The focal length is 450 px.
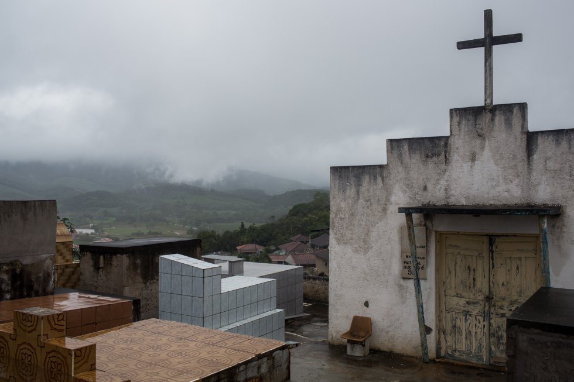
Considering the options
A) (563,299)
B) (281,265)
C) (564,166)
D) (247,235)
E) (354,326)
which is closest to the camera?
(563,299)

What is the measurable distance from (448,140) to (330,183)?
7.07 ft

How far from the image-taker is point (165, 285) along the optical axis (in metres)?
7.10

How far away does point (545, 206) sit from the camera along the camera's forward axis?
6.54m

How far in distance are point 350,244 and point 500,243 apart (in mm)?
2455

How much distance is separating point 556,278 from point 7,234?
7531 mm

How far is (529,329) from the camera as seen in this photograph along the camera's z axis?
320 cm

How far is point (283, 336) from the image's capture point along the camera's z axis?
835 centimetres

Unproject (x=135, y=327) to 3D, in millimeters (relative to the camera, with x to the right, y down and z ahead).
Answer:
(-1714, 1551, 5051)

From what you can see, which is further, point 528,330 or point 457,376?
point 457,376

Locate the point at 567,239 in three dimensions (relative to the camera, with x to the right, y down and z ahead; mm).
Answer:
(4067, 704, 6461)

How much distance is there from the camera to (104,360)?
384 cm

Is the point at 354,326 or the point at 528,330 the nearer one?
the point at 528,330

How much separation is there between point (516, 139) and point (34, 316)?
666 centimetres

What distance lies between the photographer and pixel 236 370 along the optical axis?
379 centimetres

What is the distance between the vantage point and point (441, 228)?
7422mm

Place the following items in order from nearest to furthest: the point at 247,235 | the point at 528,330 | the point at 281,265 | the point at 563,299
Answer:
1. the point at 528,330
2. the point at 563,299
3. the point at 281,265
4. the point at 247,235

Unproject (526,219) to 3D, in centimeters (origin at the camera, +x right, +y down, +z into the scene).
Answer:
(365, 43, 679)

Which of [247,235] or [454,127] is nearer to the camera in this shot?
[454,127]

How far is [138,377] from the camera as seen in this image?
3479 mm

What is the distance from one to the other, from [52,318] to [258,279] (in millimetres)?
5252

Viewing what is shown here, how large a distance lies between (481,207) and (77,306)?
5754mm

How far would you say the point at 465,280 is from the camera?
287 inches
